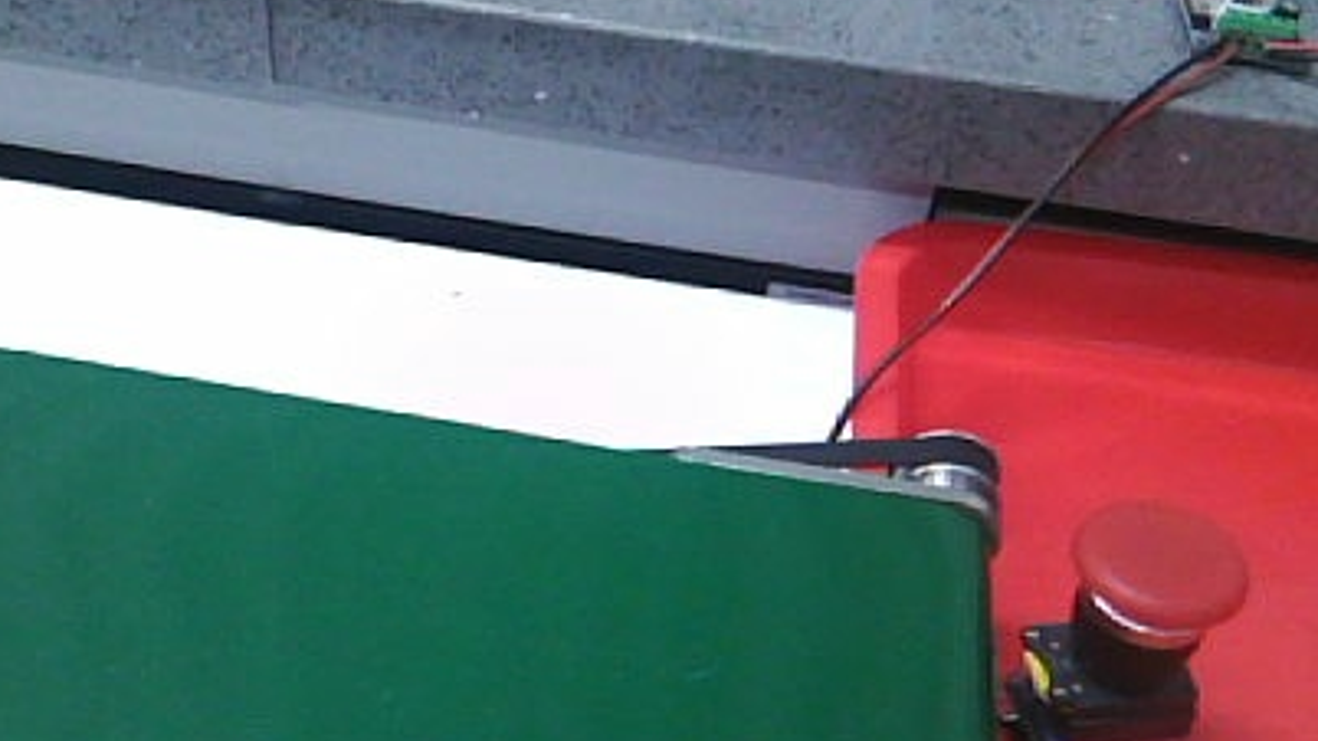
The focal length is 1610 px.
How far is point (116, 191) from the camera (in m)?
0.602
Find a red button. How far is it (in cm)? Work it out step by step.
Location: (1158, 565)
Endpoints: (1119, 502), (1202, 632)
Apparent size = sqrt((1202 - 1119)^2 + (632 - 502)^2) = 154 px
Actual size ≈ 3.6 cm
Distance from the camera = focal length * actual size / apparent size = 1610 * 3.6 / 154 = 37.6 cm
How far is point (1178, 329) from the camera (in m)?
0.529
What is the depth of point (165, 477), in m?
0.384
